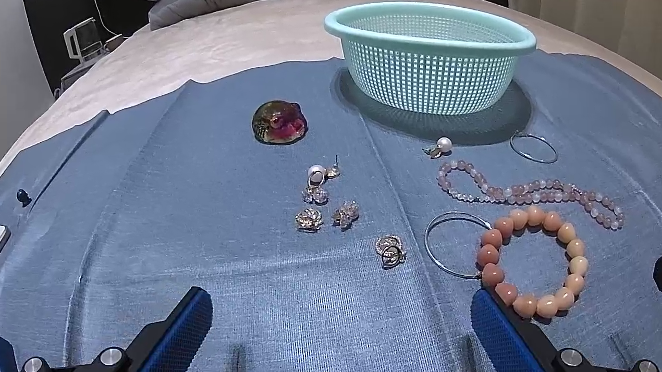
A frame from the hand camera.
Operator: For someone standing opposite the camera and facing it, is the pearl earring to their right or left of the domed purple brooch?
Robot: Left
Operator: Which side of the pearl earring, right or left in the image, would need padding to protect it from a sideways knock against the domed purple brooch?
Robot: Left
